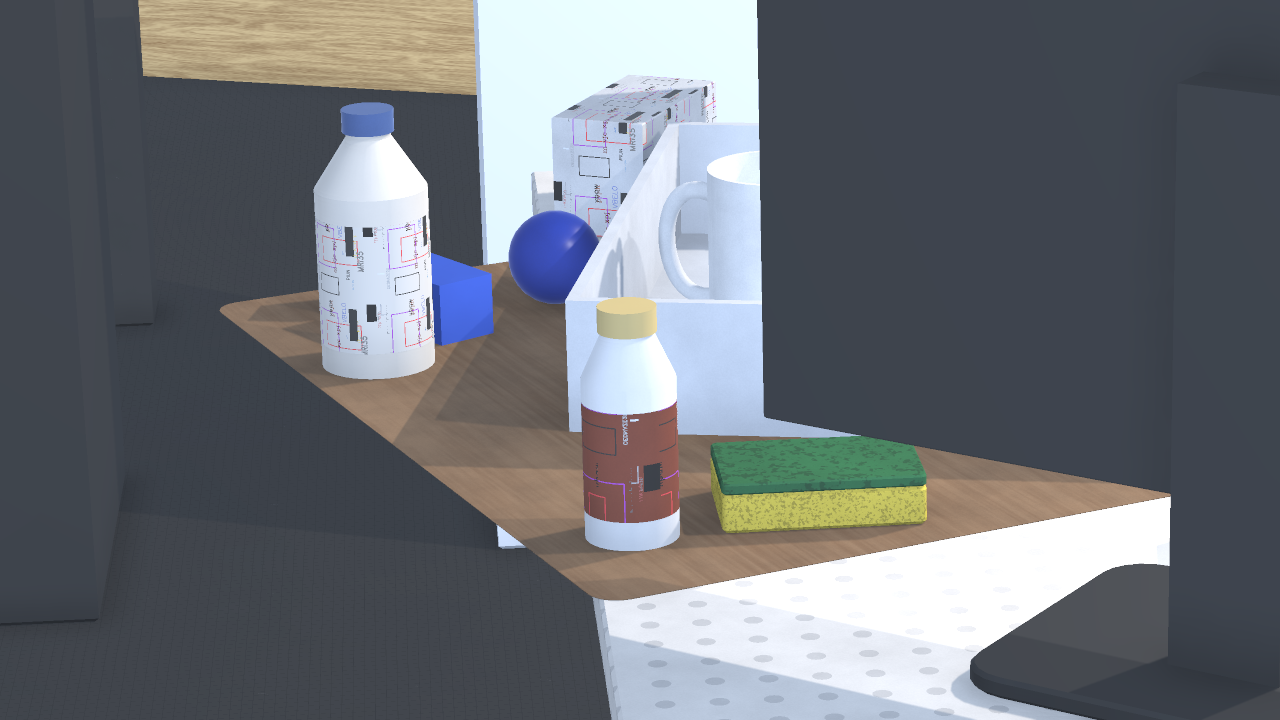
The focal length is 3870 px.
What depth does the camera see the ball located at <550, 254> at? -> 2.33 m
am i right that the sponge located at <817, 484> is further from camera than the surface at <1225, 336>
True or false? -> true
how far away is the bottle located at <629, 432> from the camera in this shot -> 1.92 m
